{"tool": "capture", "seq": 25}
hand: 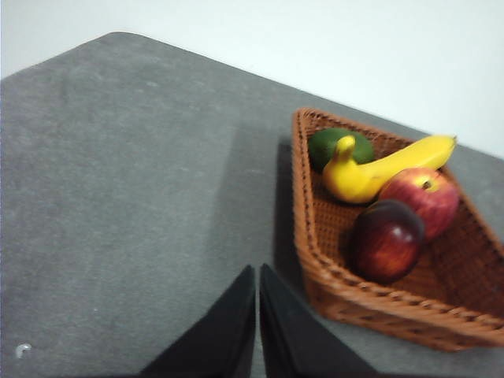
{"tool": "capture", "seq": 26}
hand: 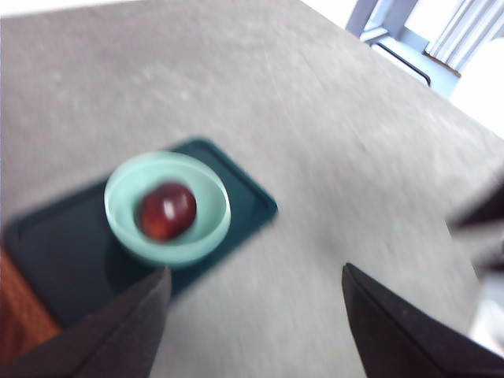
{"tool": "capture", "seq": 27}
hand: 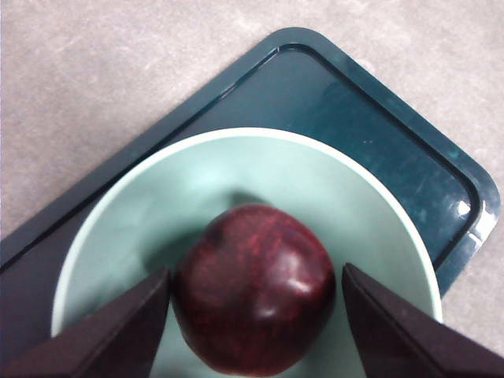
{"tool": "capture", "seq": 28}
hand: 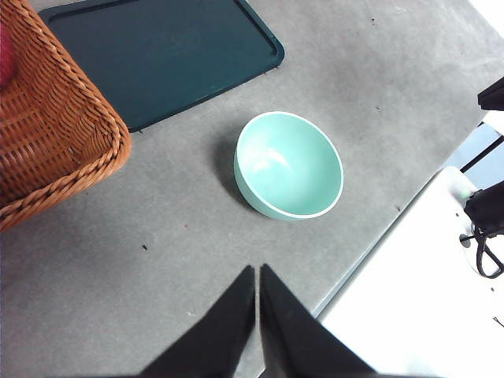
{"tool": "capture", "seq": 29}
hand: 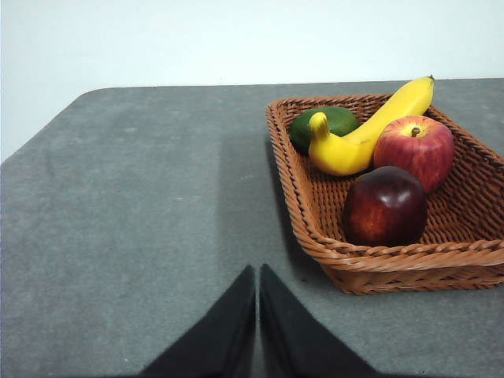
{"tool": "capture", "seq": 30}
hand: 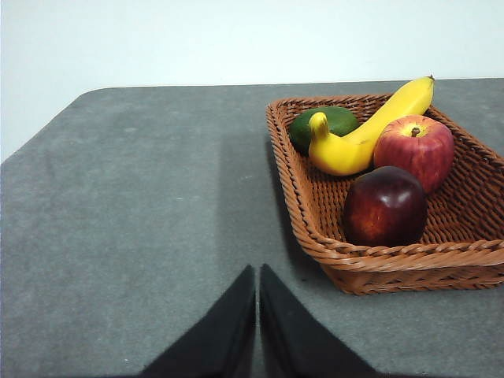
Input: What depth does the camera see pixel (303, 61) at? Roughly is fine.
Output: Roughly 0.68 metres from the viewpoint.
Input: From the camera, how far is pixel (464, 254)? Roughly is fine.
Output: The depth is 0.21 metres.
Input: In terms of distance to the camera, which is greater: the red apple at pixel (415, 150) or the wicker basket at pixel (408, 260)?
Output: The red apple, it's more distant.
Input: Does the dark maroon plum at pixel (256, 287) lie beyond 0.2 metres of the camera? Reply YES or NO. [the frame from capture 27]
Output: NO.
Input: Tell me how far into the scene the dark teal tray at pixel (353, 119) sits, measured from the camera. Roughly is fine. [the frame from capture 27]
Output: Maybe 0.21 metres.
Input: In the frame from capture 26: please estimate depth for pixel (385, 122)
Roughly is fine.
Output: Its depth is about 0.69 metres.
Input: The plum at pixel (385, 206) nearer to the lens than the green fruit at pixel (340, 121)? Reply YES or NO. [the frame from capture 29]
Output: YES.
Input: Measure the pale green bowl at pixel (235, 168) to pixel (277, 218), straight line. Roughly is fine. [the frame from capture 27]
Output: Best guess: 0.04 metres.
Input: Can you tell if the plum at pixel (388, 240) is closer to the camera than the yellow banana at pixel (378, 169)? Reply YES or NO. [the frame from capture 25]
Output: YES.
